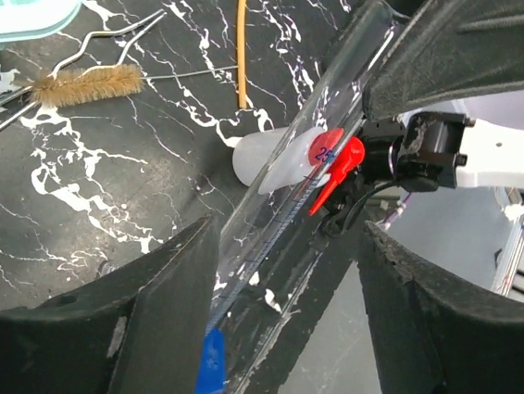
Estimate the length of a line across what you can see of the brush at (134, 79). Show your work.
Real size: about 19.1 cm
Endpoints: (32, 92), (236, 67)
Apparent size = sqrt((236 - 32)^2 + (92 - 67)^2) = 206 px
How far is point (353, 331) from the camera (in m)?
0.540
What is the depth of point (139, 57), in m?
0.361
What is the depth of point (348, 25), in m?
0.132
